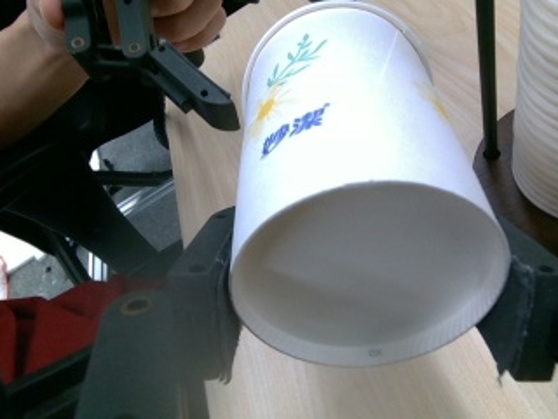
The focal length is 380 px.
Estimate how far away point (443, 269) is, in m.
0.069
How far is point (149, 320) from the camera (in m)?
0.060
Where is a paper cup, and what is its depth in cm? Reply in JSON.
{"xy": [372, 257], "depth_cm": 6.6}
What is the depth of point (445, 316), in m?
0.077
